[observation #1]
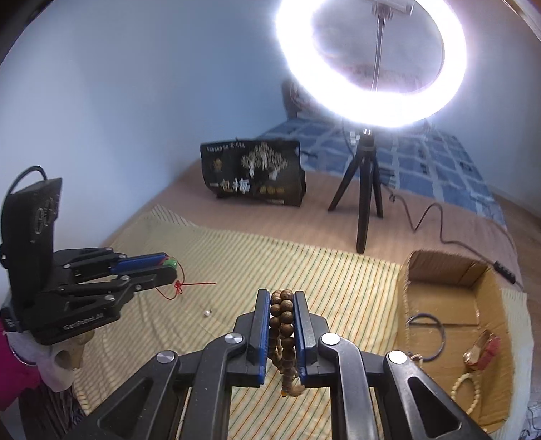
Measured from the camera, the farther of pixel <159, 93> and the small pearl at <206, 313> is pixel <159, 93>.
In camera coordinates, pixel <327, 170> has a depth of 0.60 metres.
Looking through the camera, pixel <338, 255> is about 0.35 metres away.
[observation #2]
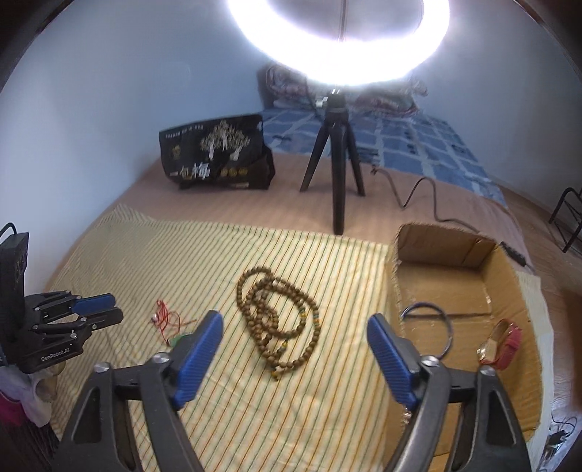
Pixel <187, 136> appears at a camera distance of 0.38 metres.
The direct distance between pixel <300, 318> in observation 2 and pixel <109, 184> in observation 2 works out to 0.58 metres.
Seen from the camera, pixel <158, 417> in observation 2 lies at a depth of 0.04 metres.
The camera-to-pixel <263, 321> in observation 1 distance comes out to 0.09 metres.
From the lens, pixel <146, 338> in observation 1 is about 0.26 metres away.
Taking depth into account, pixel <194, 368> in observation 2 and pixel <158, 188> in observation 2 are 0.52 metres apart.
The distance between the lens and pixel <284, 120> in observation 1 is 1.13 metres.
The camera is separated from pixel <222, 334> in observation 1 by 0.27 metres.
